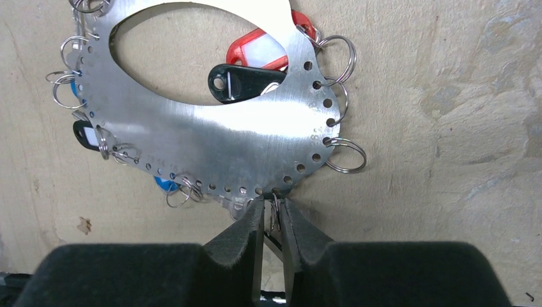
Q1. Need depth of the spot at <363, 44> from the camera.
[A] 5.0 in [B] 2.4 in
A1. A

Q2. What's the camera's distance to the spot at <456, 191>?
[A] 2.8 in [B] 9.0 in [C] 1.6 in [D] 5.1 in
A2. D

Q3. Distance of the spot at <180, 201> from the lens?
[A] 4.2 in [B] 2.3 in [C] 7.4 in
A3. C

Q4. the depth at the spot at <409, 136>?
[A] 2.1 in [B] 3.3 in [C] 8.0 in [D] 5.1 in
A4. D

